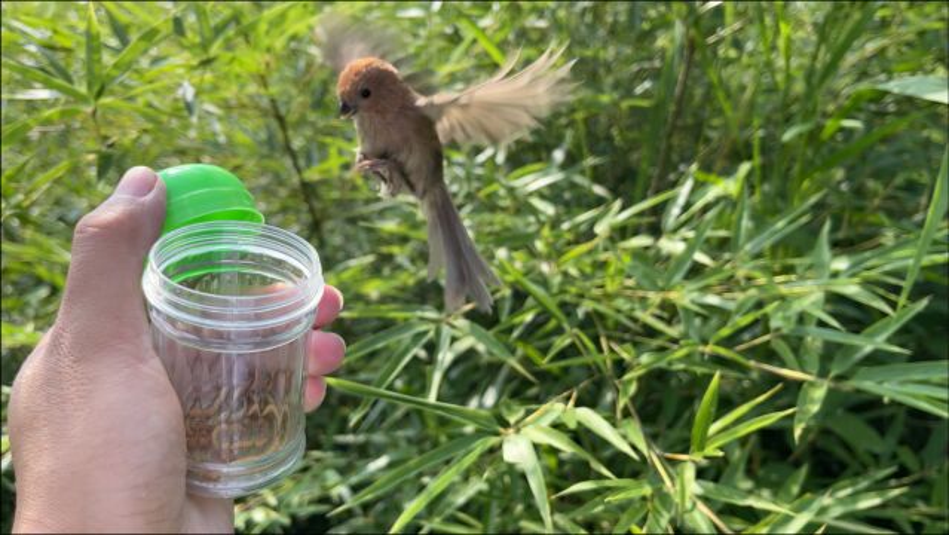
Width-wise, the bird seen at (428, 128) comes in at 121 mm.
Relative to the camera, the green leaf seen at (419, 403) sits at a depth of 571 mm.
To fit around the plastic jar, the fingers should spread 47 mm.
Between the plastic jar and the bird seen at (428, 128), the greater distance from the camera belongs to the bird.
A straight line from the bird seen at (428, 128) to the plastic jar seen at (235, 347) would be 190 mm long.
